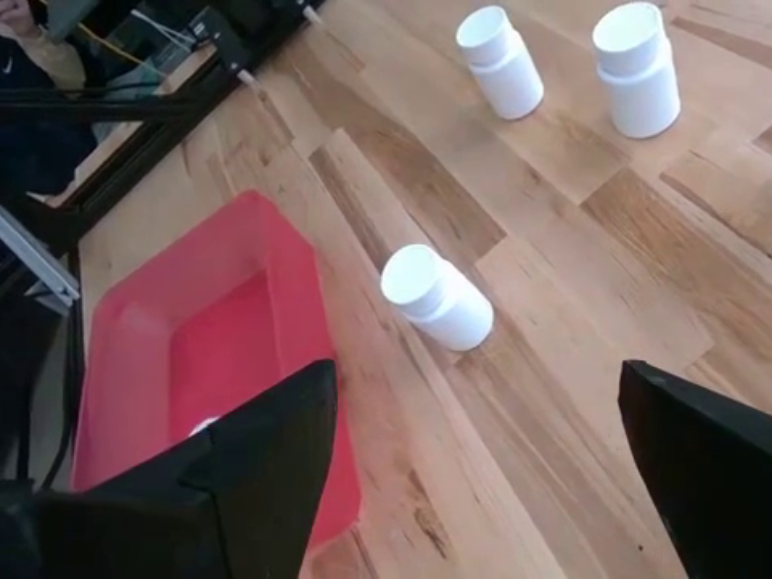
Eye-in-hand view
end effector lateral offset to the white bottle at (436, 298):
1.1 cm to the left
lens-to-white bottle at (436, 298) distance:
27.4 cm
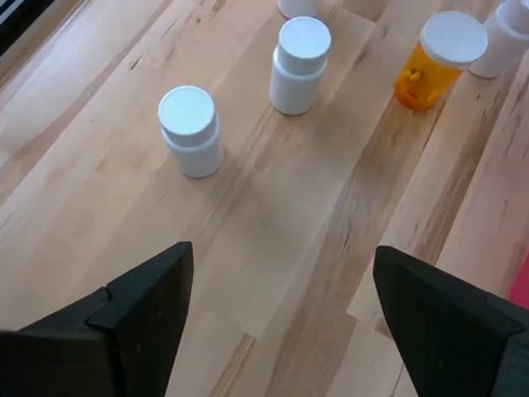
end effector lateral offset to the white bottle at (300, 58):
1.8 cm to the right
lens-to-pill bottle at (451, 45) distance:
24.7 cm
